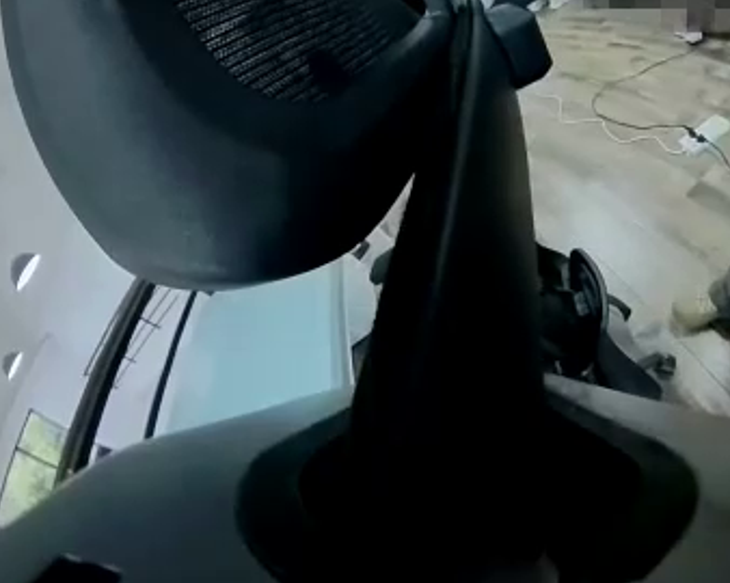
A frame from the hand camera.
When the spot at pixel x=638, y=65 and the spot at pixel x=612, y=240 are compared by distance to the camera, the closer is the spot at pixel x=612, y=240.
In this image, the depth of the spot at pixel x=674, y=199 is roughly 90.8 cm.
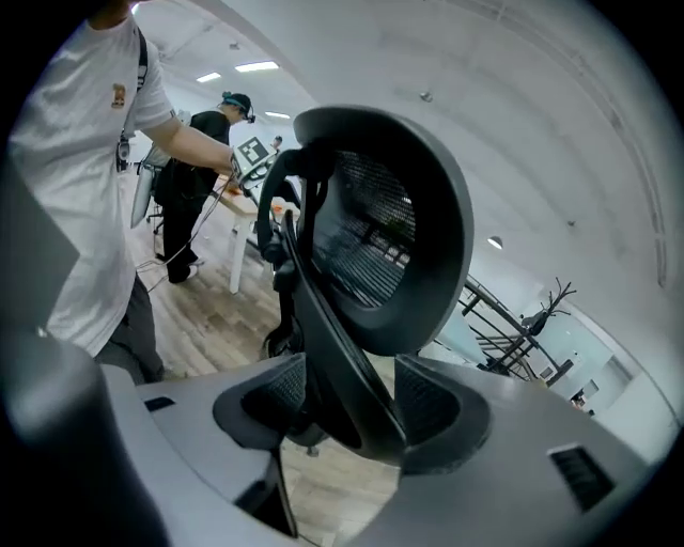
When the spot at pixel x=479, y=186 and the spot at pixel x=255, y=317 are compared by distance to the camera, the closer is the spot at pixel x=255, y=317.
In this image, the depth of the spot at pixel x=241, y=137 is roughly 473.8 cm.
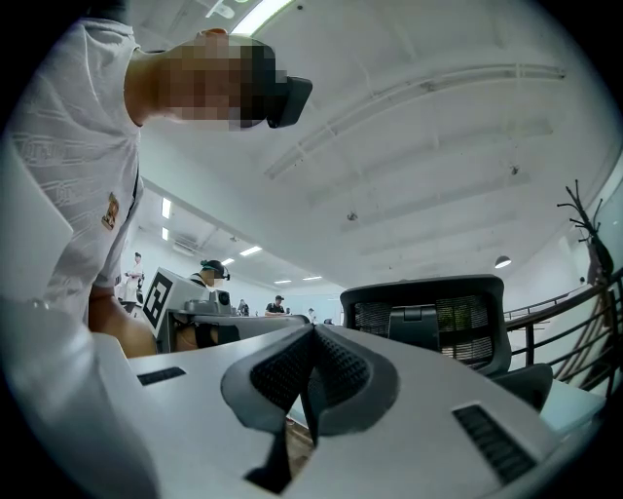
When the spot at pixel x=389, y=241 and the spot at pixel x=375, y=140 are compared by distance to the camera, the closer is the spot at pixel x=375, y=140.
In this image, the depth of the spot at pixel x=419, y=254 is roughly 506.1 cm.
